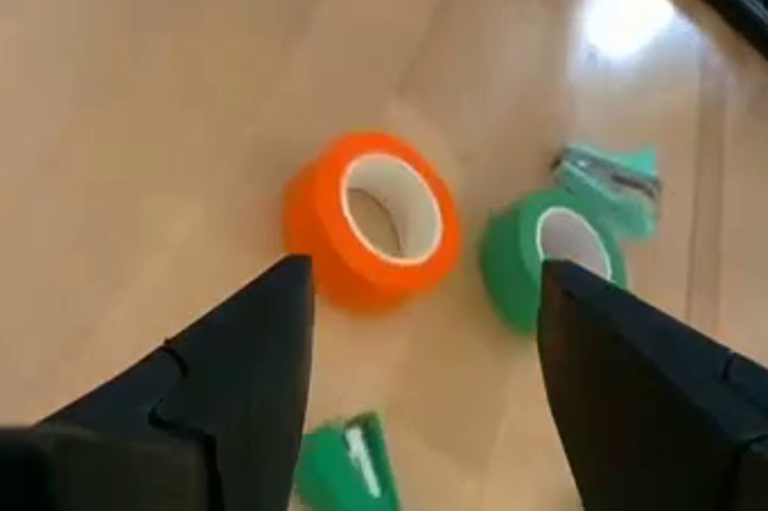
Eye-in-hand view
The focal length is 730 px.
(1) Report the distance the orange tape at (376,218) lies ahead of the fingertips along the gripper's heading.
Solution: About 15.8 cm along the axis.
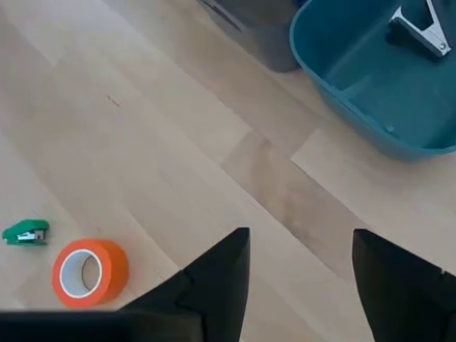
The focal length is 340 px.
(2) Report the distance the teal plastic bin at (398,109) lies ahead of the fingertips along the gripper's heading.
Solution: About 19.8 cm along the axis.
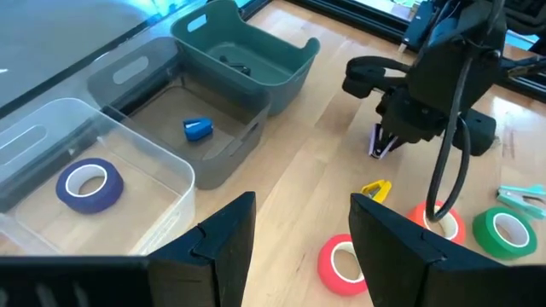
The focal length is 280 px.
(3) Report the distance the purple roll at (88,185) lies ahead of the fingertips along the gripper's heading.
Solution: About 20.3 cm along the axis.
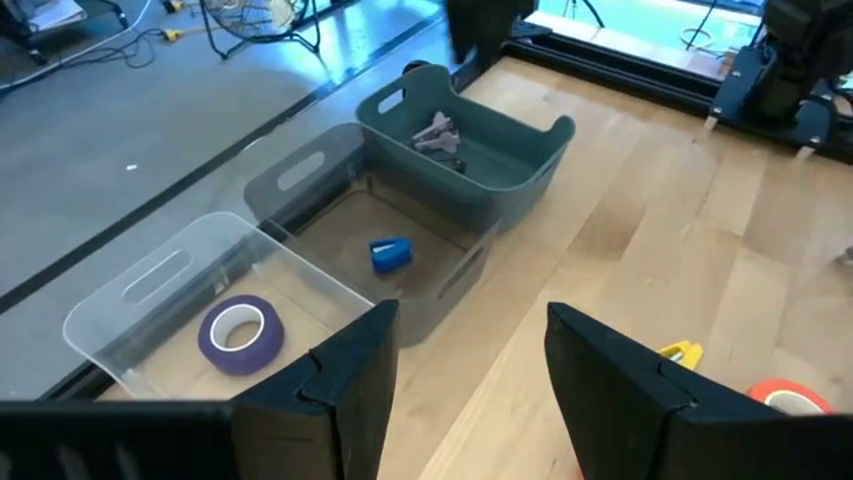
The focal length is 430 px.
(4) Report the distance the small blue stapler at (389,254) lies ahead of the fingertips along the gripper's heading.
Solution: About 27.8 cm along the axis.
